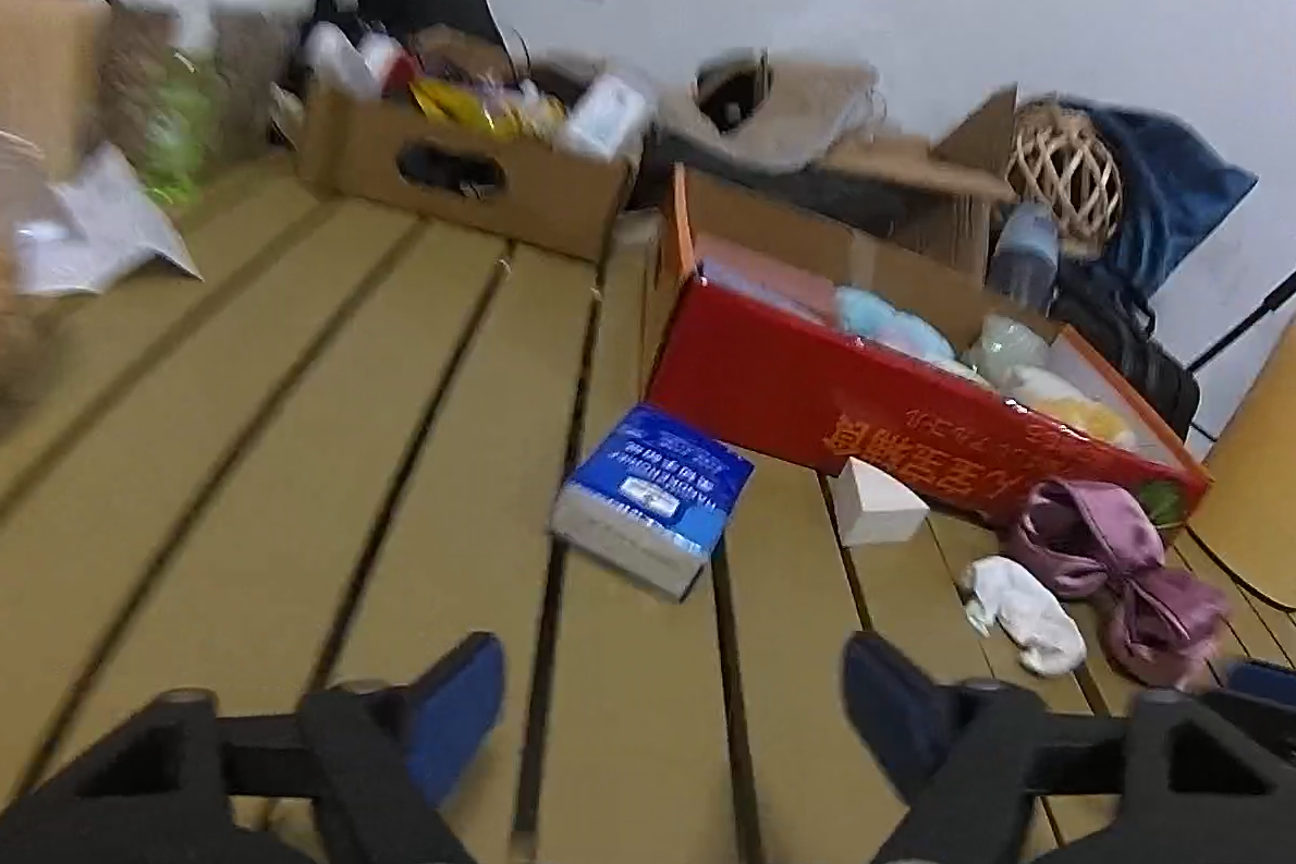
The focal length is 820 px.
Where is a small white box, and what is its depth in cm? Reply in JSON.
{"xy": [878, 507], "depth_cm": 34.0}
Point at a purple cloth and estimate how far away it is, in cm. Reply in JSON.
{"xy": [1123, 577], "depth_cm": 34.2}
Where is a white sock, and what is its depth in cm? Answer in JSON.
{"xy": [1025, 616], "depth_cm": 33.0}
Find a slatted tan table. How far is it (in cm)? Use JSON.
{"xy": [306, 479], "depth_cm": 25.6}
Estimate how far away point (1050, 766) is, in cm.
8.7
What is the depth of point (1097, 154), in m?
0.922
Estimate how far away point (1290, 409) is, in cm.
45.6
